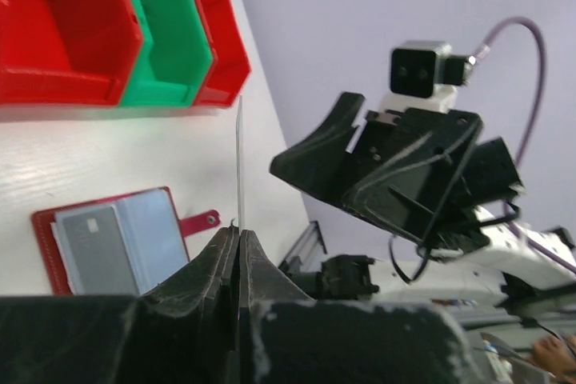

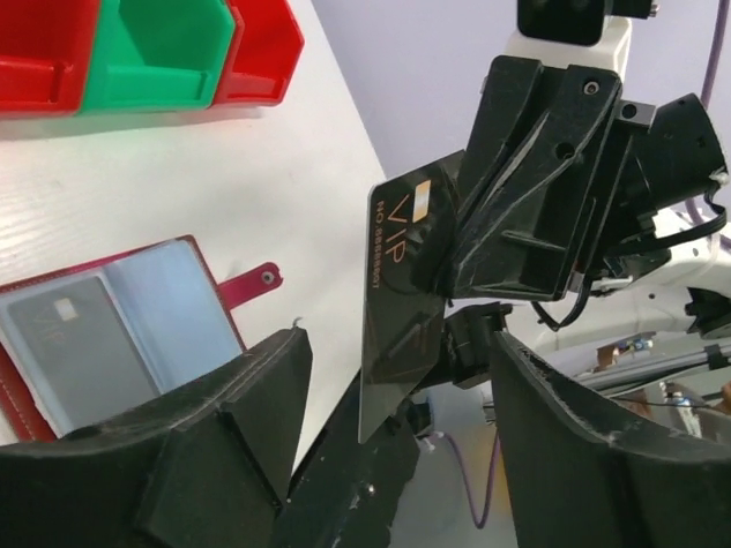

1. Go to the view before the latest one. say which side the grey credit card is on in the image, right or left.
Left
